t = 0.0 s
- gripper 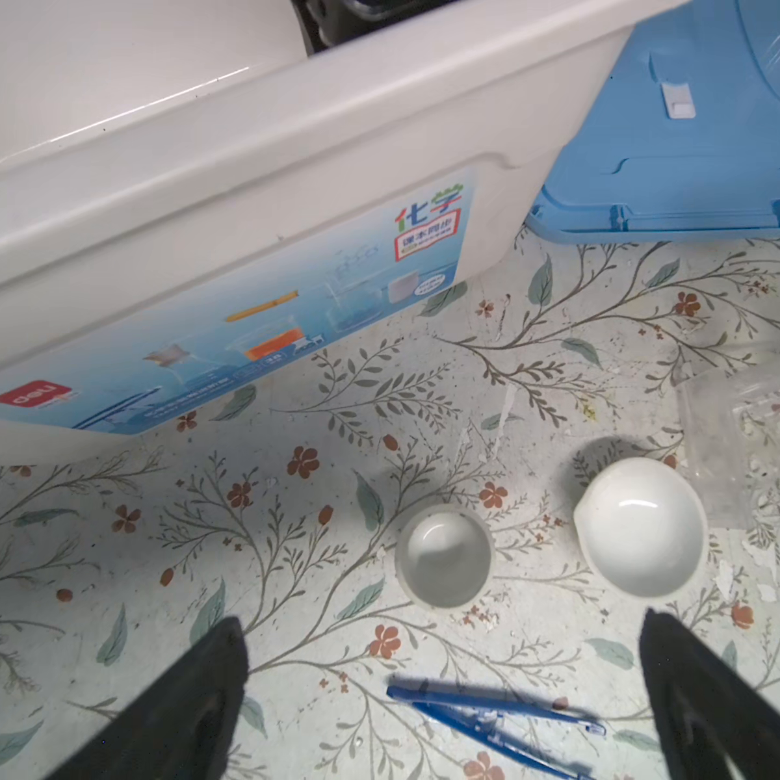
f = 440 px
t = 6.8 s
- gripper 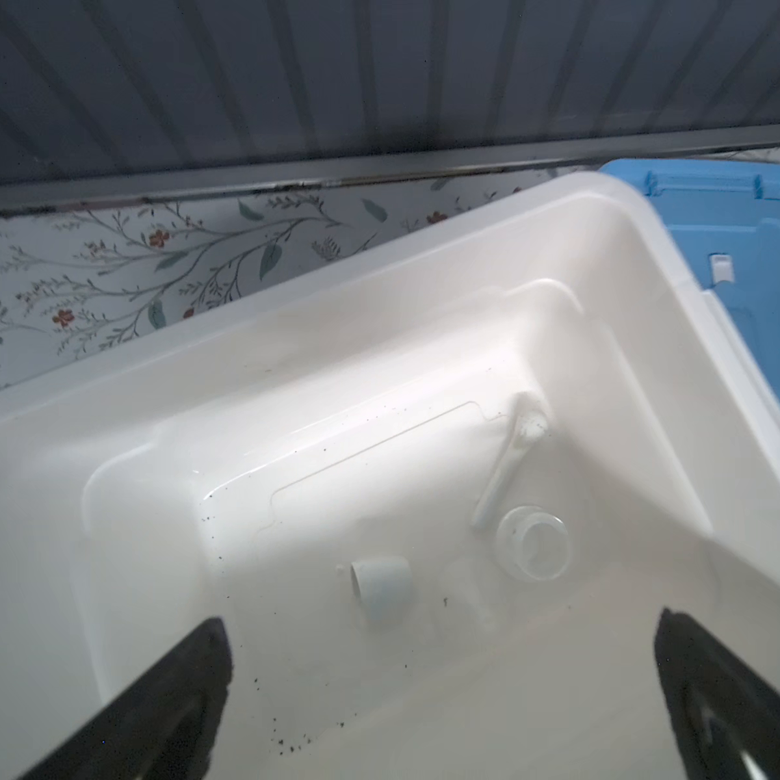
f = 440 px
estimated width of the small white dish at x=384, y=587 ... 4.1 centimeters.
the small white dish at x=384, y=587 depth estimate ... 32.0 centimeters.
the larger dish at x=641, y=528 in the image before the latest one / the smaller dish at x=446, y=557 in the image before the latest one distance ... 10.5 centimeters.
